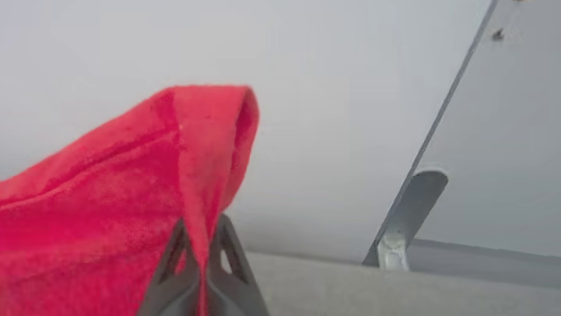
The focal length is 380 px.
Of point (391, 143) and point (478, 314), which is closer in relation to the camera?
point (478, 314)

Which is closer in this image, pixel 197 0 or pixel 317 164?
pixel 197 0

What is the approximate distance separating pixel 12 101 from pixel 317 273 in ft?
1.335

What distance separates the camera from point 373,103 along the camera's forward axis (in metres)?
0.400

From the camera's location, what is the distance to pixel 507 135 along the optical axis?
449 millimetres

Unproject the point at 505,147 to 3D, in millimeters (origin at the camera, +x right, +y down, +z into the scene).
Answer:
(231, -9, 455)

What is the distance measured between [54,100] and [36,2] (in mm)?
115

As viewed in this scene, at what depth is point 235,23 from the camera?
1.140 feet

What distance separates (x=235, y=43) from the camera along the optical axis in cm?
36.0

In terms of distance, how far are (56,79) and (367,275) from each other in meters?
0.370

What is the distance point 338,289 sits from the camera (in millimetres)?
254

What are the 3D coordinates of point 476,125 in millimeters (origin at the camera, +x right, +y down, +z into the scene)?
(195, -31, 439)

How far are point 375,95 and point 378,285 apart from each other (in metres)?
0.195

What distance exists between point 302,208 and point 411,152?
0.442 feet

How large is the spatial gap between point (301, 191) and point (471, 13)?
0.239 meters

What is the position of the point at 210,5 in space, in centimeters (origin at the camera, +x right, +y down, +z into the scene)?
(-6.1, -13.1, 33.7)

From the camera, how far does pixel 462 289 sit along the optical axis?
10.29 inches

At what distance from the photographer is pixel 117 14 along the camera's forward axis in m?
0.343

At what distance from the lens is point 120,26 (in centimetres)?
35.1

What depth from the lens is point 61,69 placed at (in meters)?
0.386
